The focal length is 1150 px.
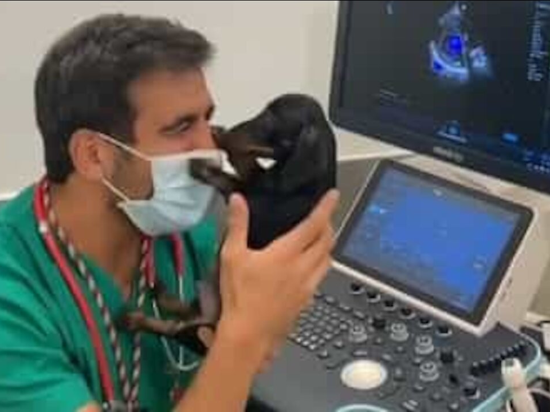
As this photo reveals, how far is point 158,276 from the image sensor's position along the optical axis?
1.60 metres

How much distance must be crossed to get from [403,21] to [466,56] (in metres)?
0.14

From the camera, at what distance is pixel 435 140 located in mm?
1692

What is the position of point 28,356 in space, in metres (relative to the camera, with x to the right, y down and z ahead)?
(-0.29, 0.18, 1.36)

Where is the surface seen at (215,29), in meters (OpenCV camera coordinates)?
(-0.10, -0.31, 2.01)

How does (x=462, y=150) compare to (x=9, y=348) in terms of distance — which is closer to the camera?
(x=9, y=348)

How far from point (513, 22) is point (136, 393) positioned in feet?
2.34

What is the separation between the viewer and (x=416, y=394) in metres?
1.41

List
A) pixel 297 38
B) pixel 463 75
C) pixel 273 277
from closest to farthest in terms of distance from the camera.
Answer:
1. pixel 273 277
2. pixel 463 75
3. pixel 297 38

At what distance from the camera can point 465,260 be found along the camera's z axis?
5.14 feet

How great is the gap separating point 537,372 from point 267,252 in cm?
40

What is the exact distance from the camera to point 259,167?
4.79 ft

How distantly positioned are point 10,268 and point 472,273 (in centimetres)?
61

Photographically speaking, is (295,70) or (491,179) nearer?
(491,179)

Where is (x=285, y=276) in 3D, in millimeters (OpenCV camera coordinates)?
(12, 83, 1346)

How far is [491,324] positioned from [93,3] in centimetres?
83

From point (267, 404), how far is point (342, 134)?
0.85m

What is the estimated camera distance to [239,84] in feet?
6.78

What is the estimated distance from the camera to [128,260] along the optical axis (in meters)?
1.55

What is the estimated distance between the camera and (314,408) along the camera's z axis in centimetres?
141

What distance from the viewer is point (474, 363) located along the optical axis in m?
1.46

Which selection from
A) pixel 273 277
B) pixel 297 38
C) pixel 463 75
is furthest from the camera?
pixel 297 38

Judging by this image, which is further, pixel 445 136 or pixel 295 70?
pixel 295 70
